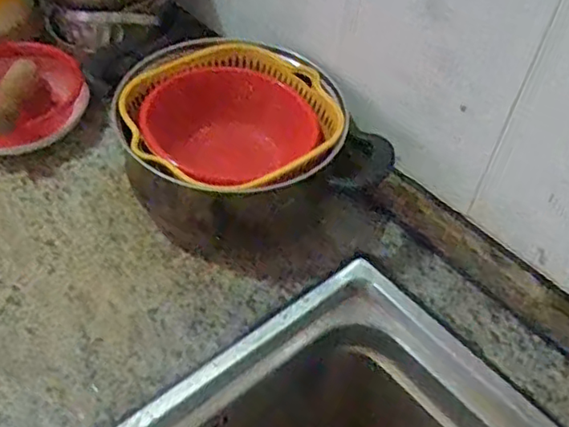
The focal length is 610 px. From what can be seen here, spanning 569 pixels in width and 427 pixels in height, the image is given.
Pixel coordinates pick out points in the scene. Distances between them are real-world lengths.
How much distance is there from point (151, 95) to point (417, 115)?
27.2 cm

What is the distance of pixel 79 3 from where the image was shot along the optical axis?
712 mm

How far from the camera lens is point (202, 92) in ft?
2.139

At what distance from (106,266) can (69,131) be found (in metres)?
0.202

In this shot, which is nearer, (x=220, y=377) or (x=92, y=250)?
(x=220, y=377)

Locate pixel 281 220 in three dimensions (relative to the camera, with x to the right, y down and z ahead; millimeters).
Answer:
(-3, 7, 636)

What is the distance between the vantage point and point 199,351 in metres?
0.570

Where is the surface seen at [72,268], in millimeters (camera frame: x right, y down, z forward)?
(-221, 57, 630)

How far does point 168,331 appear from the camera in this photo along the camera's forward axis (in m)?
0.583

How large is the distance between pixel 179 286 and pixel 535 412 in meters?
0.350

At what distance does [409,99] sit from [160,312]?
32.3 centimetres

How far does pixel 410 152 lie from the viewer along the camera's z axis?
0.631 m

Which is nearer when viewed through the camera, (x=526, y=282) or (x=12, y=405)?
(x=12, y=405)

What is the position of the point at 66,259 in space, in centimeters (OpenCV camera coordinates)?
(-23.0, 4.9, 63.7)

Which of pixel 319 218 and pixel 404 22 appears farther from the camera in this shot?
pixel 319 218

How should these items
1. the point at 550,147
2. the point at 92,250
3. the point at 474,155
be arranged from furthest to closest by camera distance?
the point at 92,250 → the point at 474,155 → the point at 550,147

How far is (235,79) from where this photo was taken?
664 millimetres

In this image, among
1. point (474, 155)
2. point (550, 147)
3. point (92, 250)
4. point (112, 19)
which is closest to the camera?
point (550, 147)

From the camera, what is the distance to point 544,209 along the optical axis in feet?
1.825

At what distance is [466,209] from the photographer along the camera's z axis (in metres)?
0.620

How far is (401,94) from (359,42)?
73 millimetres

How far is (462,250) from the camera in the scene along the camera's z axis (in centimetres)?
64.3

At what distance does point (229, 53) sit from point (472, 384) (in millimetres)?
421
